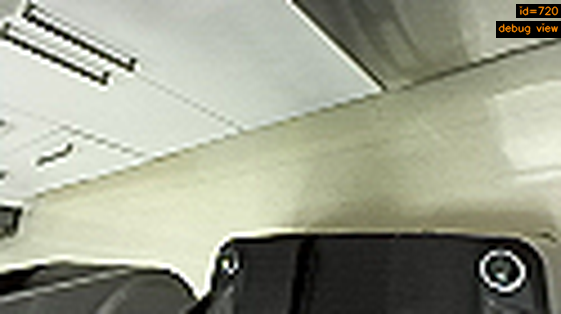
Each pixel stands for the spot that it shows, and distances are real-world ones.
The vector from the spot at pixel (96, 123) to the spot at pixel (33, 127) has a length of 10 inches.
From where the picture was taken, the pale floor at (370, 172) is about 42 inches away.
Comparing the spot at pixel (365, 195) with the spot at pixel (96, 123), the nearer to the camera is the spot at pixel (365, 195).
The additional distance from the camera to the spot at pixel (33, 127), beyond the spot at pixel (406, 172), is 14 inches.
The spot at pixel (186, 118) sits 49 inches from the camera.
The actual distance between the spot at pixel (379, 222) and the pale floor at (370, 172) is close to 5 inches.
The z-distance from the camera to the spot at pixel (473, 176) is 35 inches.
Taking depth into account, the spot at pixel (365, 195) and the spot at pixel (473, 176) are 11 inches apart.
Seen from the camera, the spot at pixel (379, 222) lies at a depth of 40 inches.
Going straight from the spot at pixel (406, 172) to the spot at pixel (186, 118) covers 26 inches.
